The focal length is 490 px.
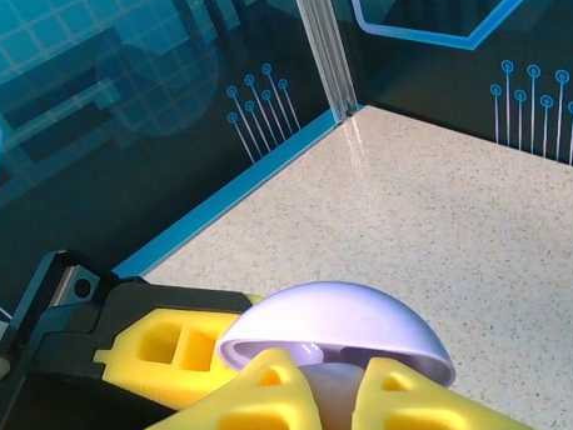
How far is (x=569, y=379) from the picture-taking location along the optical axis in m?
0.42

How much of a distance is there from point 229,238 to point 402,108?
364 millimetres

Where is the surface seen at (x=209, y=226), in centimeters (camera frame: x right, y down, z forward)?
(-11.6, 1.8, 76.5)

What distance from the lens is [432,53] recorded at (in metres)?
0.69

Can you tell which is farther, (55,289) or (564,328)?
(564,328)

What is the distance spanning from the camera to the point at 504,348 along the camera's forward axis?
467 mm

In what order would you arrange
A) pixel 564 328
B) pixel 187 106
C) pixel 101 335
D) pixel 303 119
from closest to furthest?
pixel 101 335
pixel 564 328
pixel 187 106
pixel 303 119

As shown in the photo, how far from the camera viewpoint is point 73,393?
15.3 centimetres

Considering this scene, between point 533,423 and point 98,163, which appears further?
point 98,163

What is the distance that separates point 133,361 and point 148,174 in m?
0.66

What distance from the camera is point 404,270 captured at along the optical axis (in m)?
0.58

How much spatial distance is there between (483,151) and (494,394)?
369 mm

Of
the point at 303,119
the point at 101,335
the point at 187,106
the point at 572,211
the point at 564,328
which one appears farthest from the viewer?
the point at 303,119

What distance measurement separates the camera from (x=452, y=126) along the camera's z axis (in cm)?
75.3

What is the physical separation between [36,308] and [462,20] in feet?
2.04

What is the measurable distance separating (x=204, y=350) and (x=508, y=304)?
0.45 m

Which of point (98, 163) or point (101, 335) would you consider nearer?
point (101, 335)

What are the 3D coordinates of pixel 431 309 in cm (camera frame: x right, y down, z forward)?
(15.9, 10.4, 52.9)

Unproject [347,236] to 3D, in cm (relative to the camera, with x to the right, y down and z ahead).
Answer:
(8.2, 2.9, 65.3)

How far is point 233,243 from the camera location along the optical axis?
2.356ft

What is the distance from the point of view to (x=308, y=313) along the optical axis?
0.10 metres

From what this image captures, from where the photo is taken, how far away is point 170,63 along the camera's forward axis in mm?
720

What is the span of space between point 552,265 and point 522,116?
0.22m
